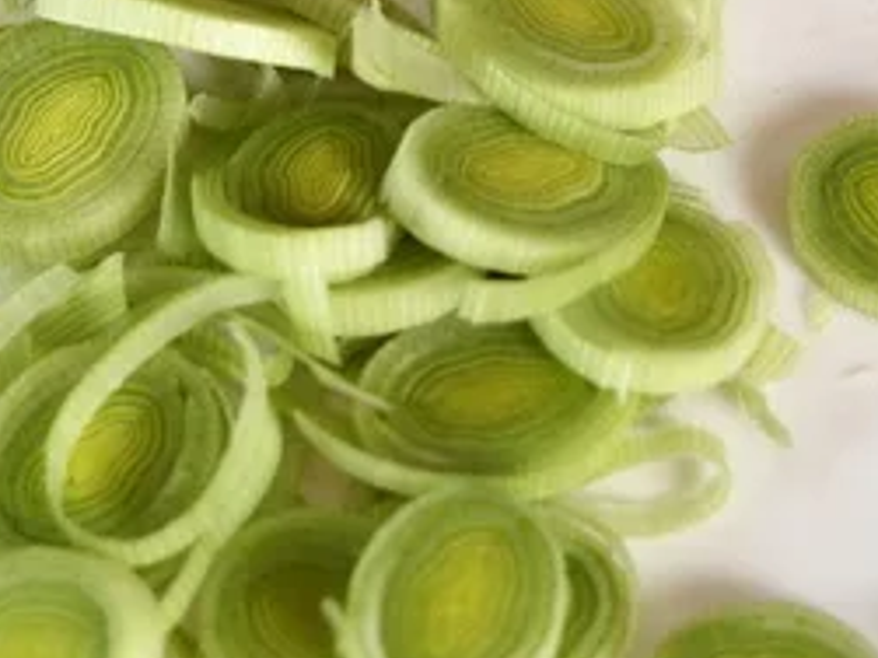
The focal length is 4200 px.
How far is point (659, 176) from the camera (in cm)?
49.7
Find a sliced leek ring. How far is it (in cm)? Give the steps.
Location: (473, 414)
Edges: (299, 418), (634, 418)
Size in the image = 634 − 299 = 335 px
Real size ≈ 3.8 cm
Distance from the camera = focal length × real size ÷ size in the image = 4200 × 3.8 ÷ 335 = 47.6 cm
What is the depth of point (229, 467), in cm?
46.9
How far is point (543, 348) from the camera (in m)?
0.49
